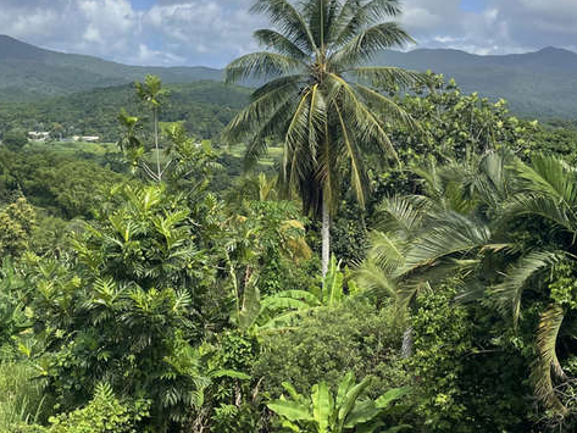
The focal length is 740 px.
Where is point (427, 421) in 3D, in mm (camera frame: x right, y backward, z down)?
(1496, -8276, 2224)

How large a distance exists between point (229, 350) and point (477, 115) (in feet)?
70.4

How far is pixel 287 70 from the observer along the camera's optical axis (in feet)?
70.4

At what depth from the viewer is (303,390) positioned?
9.84m

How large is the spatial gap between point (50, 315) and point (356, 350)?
412 cm

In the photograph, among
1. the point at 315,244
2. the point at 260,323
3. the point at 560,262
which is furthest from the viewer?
the point at 315,244

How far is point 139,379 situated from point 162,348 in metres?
0.50

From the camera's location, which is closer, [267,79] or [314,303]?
[314,303]

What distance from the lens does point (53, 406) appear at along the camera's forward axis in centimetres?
898

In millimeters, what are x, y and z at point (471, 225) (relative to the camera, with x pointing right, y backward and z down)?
(2047, -8528, 88)

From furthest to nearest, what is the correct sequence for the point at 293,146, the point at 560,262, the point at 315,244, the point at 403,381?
the point at 315,244, the point at 293,146, the point at 403,381, the point at 560,262

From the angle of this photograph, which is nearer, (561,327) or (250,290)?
(561,327)

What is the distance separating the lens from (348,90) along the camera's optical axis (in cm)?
2081

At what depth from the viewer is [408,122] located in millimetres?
23010

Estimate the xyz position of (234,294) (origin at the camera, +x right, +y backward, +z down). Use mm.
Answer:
(-727, -9845, 1030)

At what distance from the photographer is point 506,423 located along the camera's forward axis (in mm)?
8136

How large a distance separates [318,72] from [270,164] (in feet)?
11.2

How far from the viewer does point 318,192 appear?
22.4 metres

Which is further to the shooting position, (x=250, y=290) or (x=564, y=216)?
(x=250, y=290)

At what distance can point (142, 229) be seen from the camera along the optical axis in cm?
864

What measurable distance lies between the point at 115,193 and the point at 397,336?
14.6 ft

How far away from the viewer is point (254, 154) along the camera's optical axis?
72.0 feet

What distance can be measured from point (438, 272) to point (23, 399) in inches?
205
